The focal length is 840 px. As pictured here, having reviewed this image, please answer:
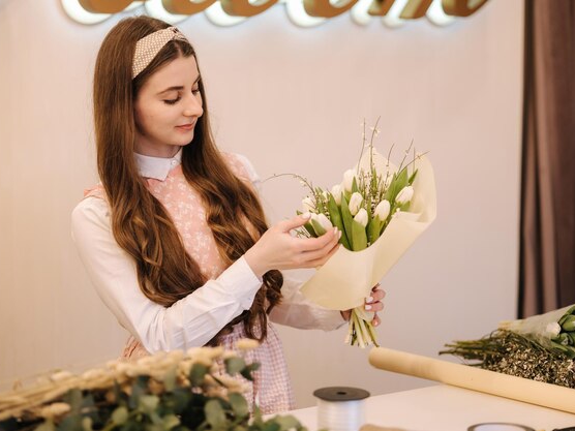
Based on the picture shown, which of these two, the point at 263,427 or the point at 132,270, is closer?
the point at 263,427

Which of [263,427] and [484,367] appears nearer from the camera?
[263,427]

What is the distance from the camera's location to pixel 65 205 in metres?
3.09

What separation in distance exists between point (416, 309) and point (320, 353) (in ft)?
1.78

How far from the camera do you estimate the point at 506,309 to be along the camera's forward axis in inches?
162

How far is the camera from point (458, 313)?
4.01 metres

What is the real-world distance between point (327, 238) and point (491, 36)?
241 cm

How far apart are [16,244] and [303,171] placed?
121cm

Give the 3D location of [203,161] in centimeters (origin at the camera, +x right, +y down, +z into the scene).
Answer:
(-23, -15, 232)

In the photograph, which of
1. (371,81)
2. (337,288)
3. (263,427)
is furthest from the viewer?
(371,81)

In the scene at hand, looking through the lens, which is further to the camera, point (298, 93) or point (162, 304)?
point (298, 93)

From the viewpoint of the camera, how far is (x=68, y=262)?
3.12 metres

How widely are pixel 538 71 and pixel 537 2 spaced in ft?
1.05

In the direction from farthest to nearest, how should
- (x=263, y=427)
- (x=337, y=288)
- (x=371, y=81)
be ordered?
(x=371, y=81) > (x=337, y=288) > (x=263, y=427)

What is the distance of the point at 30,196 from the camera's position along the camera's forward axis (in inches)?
120

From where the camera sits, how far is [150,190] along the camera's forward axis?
2231 millimetres

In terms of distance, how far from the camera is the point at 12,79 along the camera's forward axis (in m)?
2.98

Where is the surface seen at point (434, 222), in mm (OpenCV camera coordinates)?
(678, 33, 3885)

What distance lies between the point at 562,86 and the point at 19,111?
2.50m

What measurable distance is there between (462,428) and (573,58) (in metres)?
2.75

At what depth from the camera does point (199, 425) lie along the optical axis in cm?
114

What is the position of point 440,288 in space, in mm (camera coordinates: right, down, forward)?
(713, 343, 3947)

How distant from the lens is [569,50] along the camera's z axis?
4008 mm
